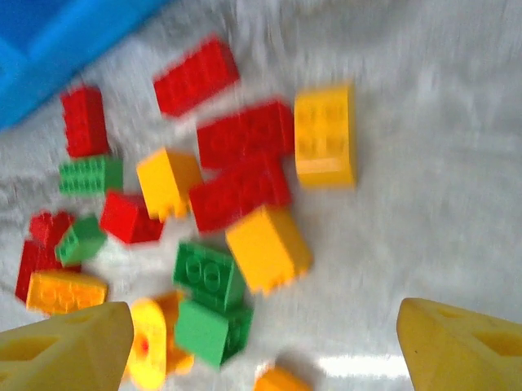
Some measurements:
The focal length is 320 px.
<question>A pointer held at the red lego located at (x=207, y=69) should indicate the yellow brick located at (x=325, y=112). Which way in the image does it aim horizontally, right or left?</question>
<answer>right</answer>
<question>Should someone behind the camera, looking the same way, grab the green brick located at (x=84, y=239) with their right or left hand if they want to reach across their body?</question>
<answer>right</answer>
<question>Reading the image from its left edge, does the red lego located at (x=207, y=69) come later than the green brick located at (x=84, y=239)?</question>
<answer>yes</answer>
<question>First claim: the green brick located at (x=84, y=239) is nearer the camera than the yellow brick located at (x=325, y=112). Second claim: the yellow brick located at (x=325, y=112) is nearer the camera than the green brick located at (x=84, y=239). Which is false, the second claim or the first claim?</question>
<answer>the first claim</answer>
<question>If this scene were split into depth-ordered layers for compositing, would the layer for the yellow brick located at (x=325, y=112) sit above the layer for the green brick located at (x=84, y=239)?</question>
<answer>yes</answer>
